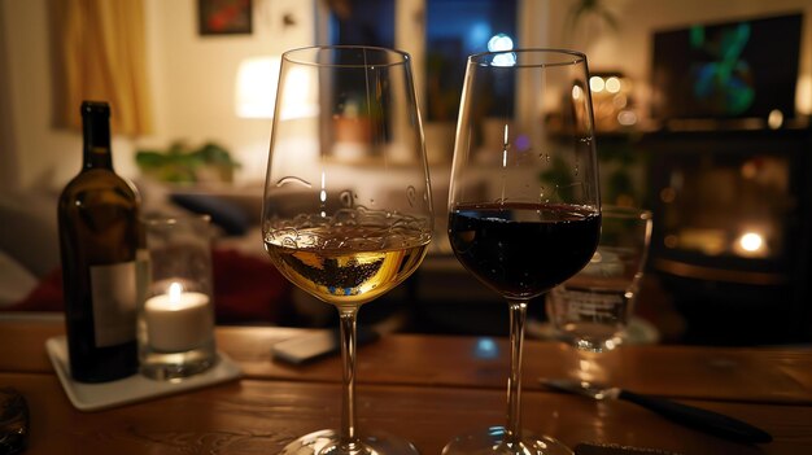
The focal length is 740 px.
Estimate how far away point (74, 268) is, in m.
0.731
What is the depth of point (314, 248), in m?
0.596
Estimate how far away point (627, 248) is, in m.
0.767
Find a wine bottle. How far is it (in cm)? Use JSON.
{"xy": [99, 259], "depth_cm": 73.5}
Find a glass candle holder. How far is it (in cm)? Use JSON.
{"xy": [177, 300], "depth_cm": 76.6}
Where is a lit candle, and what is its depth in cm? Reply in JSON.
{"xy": [178, 319], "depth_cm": 75.5}
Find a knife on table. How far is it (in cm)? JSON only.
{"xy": [671, 410], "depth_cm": 66.0}
